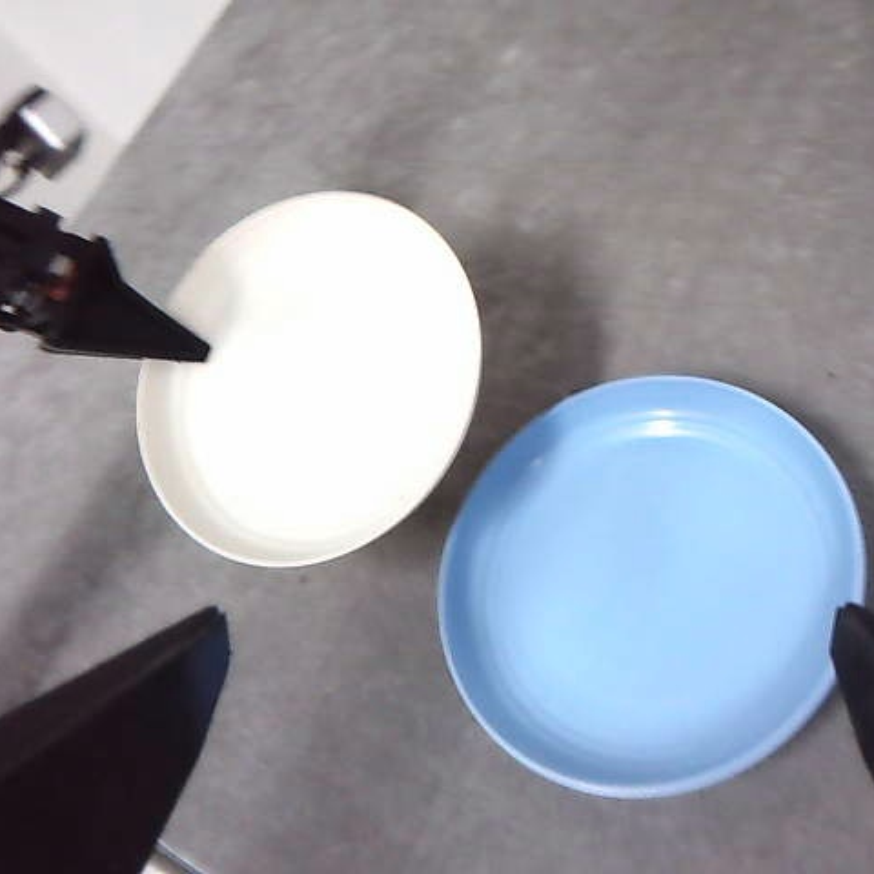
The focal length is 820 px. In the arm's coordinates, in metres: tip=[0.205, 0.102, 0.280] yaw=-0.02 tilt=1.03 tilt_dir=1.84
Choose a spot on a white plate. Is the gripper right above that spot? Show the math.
White plate: pixel (306, 403)
Spot straight below the gripper: (820, 854)
Offset right in the image ~ -0.217 m
Offset up in the image ~ 0.223 m
Image right, in the arm's axes = (cos(yaw), sin(yaw)) = (cos(-0.02), sin(-0.02)) = (1.000, -0.020)
Image up, in the arm's axes = (-sin(yaw), cos(yaw)) = (0.020, 1.000)
Move = offset right * image right + offset up * image up = -0.217 * (1.000, -0.020) + 0.223 * (0.020, 1.000) = (-0.213, 0.227) m
Goal = tip + move = (0.205, 0.102) + (-0.213, 0.227) = (-0.008, 0.329) m
Length of the move = sqrt((-0.213)**2 + 0.227**2) = 0.311 m
Lined up (within 0.02 m)? 0.311 >= 0.02, so no
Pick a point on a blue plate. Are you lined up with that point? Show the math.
Blue plate: pixel (652, 583)
Spot straight below the gripper: (820, 854)
Offset right in the image ~ -0.053 m
Offset up in the image ~ 0.117 m
Image right, in the arm's axes = (cos(yaw), sin(yaw)) = (cos(-0.02), sin(-0.02)) = (1.000, -0.020)
Image up, in the arm's axes = (-sin(yaw), cos(yaw)) = (0.020, 1.000)
Move = offset right * image right + offset up * image up = -0.053 * (1.000, -0.020) + 0.117 * (0.020, 1.000) = (-0.051, 0.118) m
Goal = tip + move = (0.205, 0.102) + (-0.051, 0.118) = (0.154, 0.220) m
Length of the move = sqrt((-0.051)**2 + 0.118**2) = 0.129 m
Lined up (within 0.02 m)? 0.129 >= 0.02, so no
